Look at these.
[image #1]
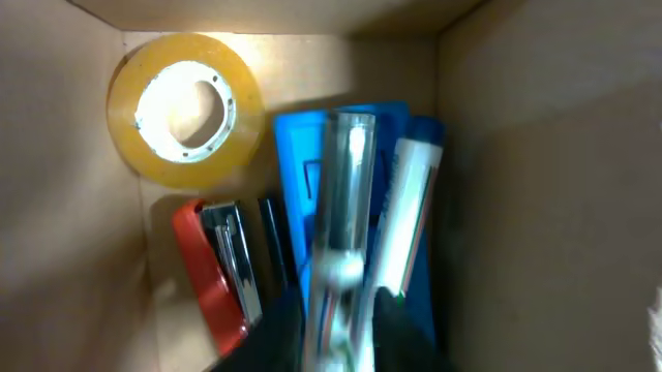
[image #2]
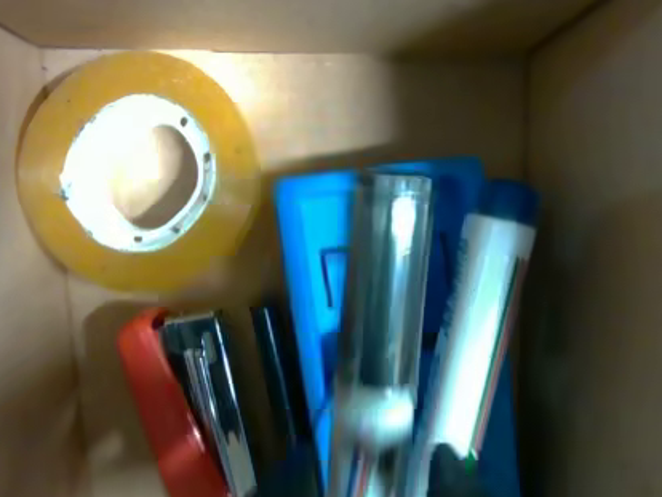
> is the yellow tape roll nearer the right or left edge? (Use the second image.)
Left.
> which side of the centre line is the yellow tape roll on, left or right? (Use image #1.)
Left.
